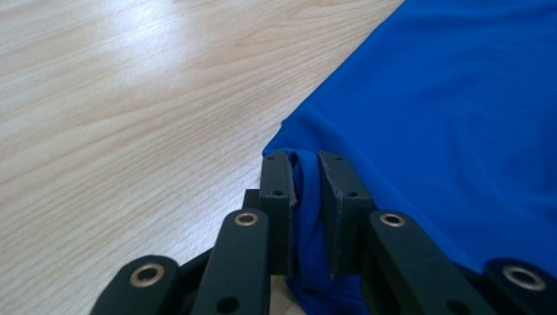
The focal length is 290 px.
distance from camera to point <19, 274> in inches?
4.0
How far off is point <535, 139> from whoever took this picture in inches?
5.4
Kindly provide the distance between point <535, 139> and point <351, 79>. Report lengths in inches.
3.7
